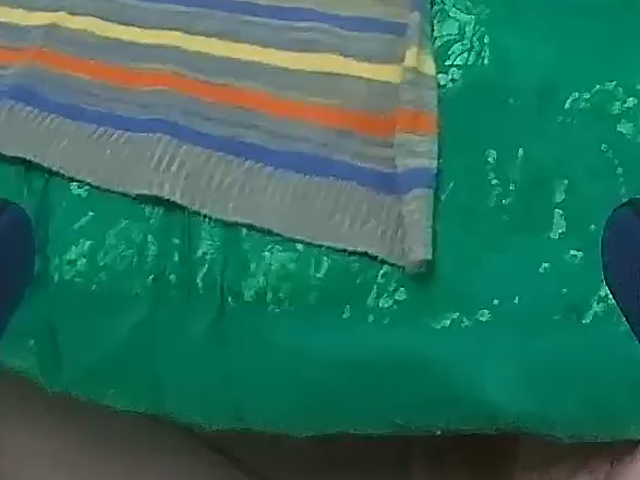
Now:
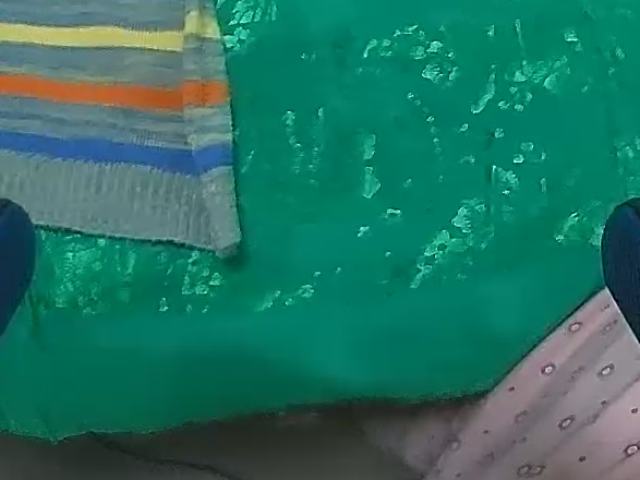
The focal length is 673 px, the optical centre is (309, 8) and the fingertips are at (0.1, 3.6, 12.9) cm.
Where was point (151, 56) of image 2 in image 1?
[368, 84]
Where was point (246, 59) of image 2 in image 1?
[457, 97]
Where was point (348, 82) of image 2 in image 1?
[548, 128]
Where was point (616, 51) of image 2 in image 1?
out of view
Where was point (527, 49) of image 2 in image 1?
out of view
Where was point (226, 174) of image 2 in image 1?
[426, 195]
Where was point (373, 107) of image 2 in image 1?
[568, 154]
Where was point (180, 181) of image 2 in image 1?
[382, 201]
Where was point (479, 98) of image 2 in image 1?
out of view
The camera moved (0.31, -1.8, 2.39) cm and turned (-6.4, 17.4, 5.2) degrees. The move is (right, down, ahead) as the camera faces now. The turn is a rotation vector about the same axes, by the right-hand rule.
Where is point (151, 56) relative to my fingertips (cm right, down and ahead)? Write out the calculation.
Same point in image 1: (368, 84)
Lens distortion: small
With the camera's turn undone = (368, 84) rotated by (6.4, -17.4, -5.2) degrees = (165, 12)
Shift in y = 12 - 56 = -44 px
Pixels from centre = 12 - 8 = 4 px
Depth = (focal length · move down - pixels from centre · move ahead) / shift = (673 · (-1.8) - 4 · 2.39) / (-44) = (-1211.4 - 9.56) / (-44) = -1220.96 / (-44) = 27.7 cm
Right of the camera ≈ -6.7 cm
Down from the camera ≈ 2.0 cm
Offset = (right, down, depth) - fingertips = (-6.7, 2.0, 27.7) - (0.1, 3.6, 12.9) = (-6.8, -1.6, 14.8) cm
Would the fingertips close on that exact spot? no
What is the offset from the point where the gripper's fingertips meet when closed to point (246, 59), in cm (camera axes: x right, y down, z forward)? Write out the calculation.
Same point in image 1: (457, 97)
Lens distortion: small
With the camera's turn undone = (457, 97) rotated by (6.4, -17.4, -5.2) degrees = (254, 16)
Shift in y = 16 - 59 = -43 px
Pixels from centre = 16 - 8 = 8 px
Depth = (focal length · move down - pixels from centre · move ahead) / shift = (673 · (-1.8) - 8 · 2.39) / (-43) = (-1211.4 - 19.12) / (-43) = -1230.52 / (-43) = 28.6 cm
Right of the camera = (x - centre x) · depth / focal length = (246 - 309) · 28.6 / 673 = -2.7 cm
Down from the camera = (y - centre y) · depth / focal length = (59 - 8) · 28.6 / 673 = 2.2 cm
Offset = (right, down, depth) - fingertips = (-2.7, 2.2, 28.6) - (0.1, 3.6, 12.9) = (-2.8, -1.4, 15.7) cm
Would the fingertips close on that exact spot? no
